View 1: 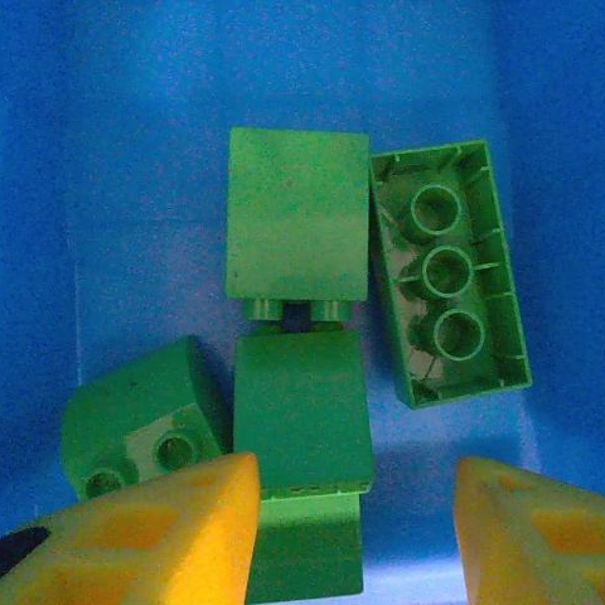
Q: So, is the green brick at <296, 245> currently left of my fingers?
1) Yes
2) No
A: 1)
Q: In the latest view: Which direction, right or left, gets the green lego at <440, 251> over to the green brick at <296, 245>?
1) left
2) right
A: 1)
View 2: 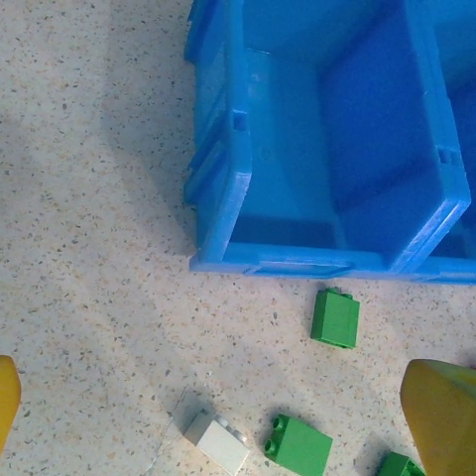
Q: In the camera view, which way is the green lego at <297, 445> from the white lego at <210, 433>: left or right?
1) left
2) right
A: 2)
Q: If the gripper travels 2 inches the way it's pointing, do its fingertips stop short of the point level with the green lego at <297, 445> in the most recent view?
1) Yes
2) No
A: 1)
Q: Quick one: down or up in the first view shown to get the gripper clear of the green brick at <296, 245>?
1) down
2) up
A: 1)
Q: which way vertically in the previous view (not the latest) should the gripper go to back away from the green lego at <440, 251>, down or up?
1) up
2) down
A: 2)
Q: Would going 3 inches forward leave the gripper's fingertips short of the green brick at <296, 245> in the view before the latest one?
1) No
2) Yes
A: 1)
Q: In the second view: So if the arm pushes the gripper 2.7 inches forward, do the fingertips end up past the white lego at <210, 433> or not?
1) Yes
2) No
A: 2)
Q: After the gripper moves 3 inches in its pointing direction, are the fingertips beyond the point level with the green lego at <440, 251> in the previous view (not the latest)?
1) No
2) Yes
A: 2)
